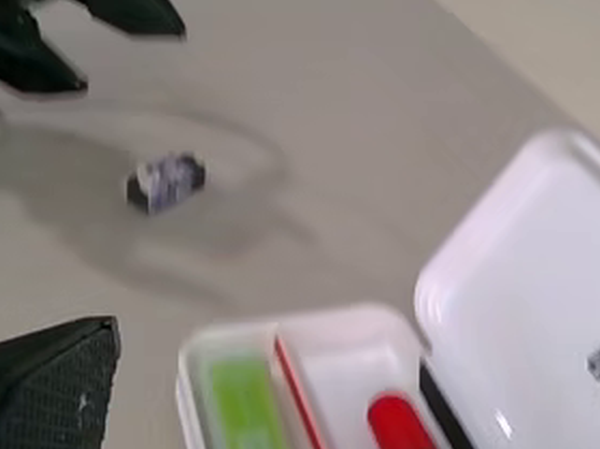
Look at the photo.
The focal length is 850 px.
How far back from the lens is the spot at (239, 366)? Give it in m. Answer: 0.308 m
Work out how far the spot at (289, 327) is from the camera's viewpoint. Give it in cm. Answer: 32.4 cm
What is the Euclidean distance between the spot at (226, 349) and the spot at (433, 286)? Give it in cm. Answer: 8.0 cm
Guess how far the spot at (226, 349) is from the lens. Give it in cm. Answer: 31.6 cm
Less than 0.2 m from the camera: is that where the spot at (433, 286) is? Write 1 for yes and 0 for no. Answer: 0
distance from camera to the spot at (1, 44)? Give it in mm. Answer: 315 mm
